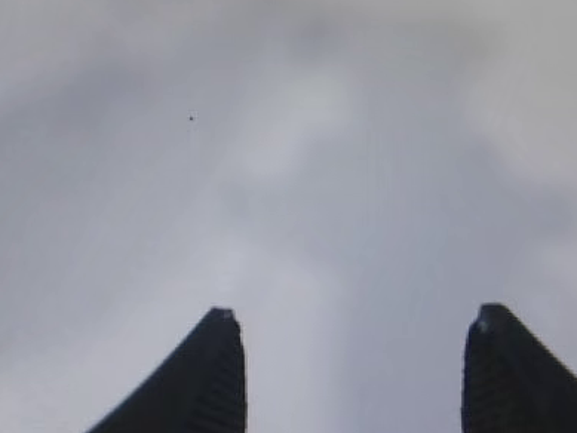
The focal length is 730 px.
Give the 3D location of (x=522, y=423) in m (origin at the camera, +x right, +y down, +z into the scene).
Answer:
(0.028, 0.024, 0.085)

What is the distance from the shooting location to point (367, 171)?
36.6 cm

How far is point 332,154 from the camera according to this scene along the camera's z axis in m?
0.372

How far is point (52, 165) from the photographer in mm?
408

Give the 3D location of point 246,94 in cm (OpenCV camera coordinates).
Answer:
(-2.2, -6.6, 39.1)

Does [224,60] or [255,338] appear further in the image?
[224,60]

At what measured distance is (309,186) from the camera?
0.371 m

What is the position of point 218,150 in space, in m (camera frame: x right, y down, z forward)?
(-0.037, -0.035, 0.387)

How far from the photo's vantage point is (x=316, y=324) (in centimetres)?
35.4

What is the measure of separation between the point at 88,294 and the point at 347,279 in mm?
133

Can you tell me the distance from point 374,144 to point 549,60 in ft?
0.325

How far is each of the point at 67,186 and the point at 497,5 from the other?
0.248m

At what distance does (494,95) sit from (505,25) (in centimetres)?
4.0

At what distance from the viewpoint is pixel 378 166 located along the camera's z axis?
36.5cm

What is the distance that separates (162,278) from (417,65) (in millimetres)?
170

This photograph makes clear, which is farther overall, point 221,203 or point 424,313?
point 221,203

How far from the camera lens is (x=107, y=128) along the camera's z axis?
0.406 metres

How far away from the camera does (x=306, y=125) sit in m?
0.379

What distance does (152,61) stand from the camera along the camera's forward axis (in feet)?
1.344

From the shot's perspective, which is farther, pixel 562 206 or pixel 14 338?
pixel 14 338

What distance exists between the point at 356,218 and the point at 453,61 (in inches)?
3.81
